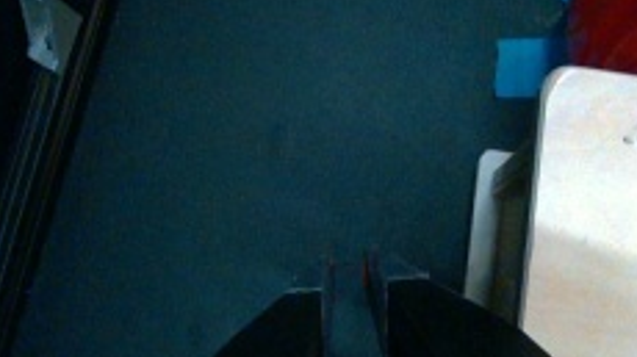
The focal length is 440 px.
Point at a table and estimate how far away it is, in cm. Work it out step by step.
Pixel: (292, 67)
Edges: (77, 149), (461, 267)
Size in pixels = sqrt((461 - 77)**2 + (267 - 149)**2) = 402 px
True size ~ 23.1 cm
Depth = focal length * true size / size in pixels = 440 * 23.1 / 402 = 25.3 cm
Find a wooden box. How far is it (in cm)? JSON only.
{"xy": [621, 261], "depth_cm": 12.6}
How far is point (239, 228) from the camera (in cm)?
24.6
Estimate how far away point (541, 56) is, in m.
0.23
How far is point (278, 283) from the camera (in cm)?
24.2
